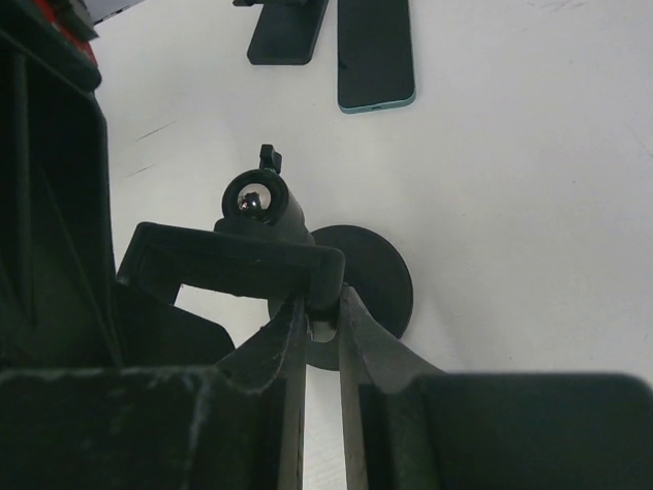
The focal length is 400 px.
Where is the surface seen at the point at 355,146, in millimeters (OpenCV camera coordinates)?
(26, -87, 357)

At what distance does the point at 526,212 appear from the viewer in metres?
0.302

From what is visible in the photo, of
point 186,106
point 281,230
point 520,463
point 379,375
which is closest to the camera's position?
point 520,463

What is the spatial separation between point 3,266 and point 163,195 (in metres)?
0.347

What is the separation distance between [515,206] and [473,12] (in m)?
0.201

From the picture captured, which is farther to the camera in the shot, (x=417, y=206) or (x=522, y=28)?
(x=522, y=28)

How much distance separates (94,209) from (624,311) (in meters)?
0.308

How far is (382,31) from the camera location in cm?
38.5

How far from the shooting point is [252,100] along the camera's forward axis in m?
0.405

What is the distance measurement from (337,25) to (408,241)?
0.247 m

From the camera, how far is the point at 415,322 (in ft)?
0.962

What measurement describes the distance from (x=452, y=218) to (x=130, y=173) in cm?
31.8

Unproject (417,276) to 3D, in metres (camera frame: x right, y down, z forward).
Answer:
(0.069, 0.024, 0.304)

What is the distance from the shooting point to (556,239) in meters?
0.290

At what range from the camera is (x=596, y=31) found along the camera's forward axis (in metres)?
0.340

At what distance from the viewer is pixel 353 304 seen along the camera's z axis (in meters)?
0.124

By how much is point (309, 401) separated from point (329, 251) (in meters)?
0.192

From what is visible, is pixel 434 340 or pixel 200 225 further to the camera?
pixel 200 225

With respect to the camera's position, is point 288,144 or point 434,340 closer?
point 434,340

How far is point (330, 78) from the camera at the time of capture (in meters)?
0.391

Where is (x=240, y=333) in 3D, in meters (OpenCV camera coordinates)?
(-0.069, 0.071, 0.322)

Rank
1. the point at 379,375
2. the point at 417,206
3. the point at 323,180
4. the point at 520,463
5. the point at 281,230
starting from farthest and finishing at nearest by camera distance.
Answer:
1. the point at 323,180
2. the point at 417,206
3. the point at 281,230
4. the point at 379,375
5. the point at 520,463

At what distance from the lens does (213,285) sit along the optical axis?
148 millimetres
